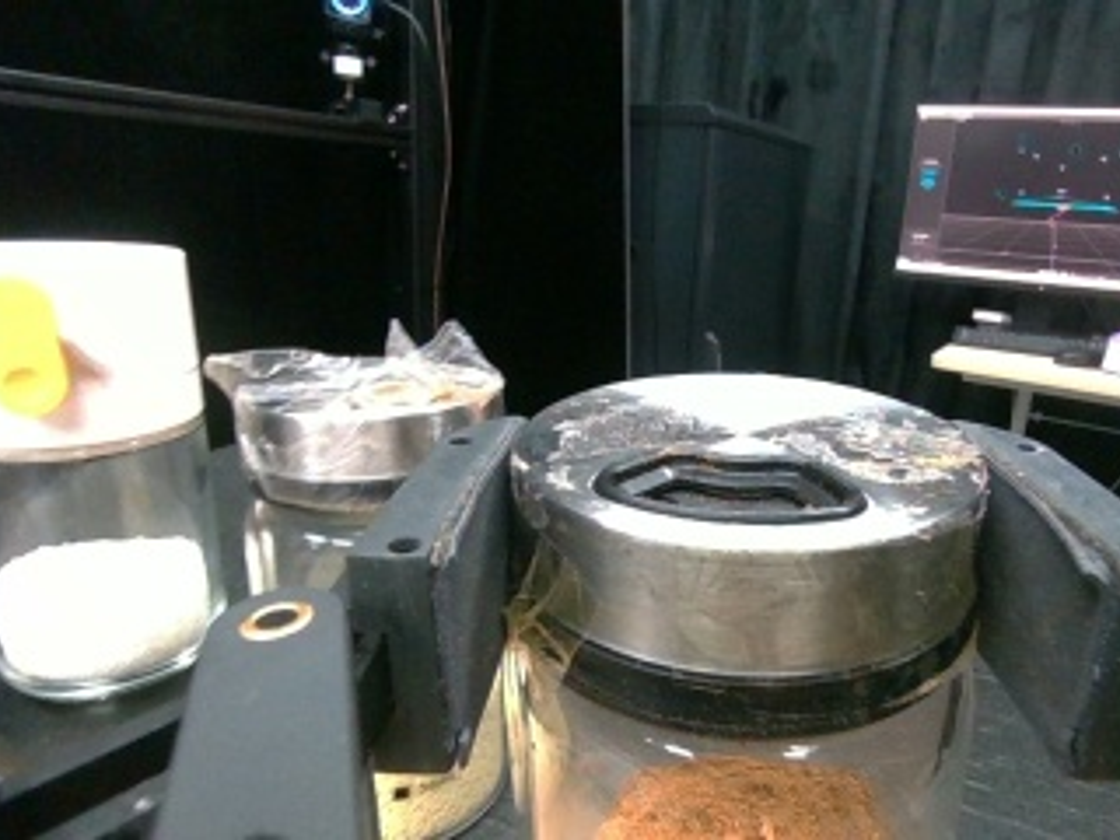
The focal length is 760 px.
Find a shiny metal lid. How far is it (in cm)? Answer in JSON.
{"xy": [743, 456], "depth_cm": 8.5}
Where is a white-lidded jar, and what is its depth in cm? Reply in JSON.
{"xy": [64, 355], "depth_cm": 18.2}
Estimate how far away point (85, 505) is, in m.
0.200
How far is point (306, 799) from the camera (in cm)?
4.7
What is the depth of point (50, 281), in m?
0.177
